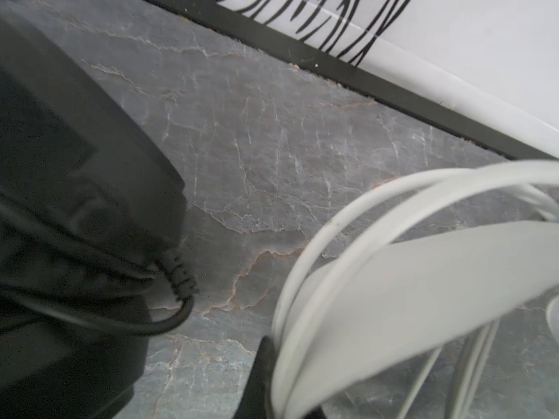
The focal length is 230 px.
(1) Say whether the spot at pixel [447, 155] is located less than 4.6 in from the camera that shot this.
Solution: no
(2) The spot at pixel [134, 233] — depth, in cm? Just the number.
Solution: 6.6
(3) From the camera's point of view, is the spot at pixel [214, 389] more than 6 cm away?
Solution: yes
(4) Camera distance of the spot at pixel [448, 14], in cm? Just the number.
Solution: 16.8
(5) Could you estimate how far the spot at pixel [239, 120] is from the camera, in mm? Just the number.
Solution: 159
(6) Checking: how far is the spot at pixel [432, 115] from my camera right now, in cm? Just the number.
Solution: 21.6
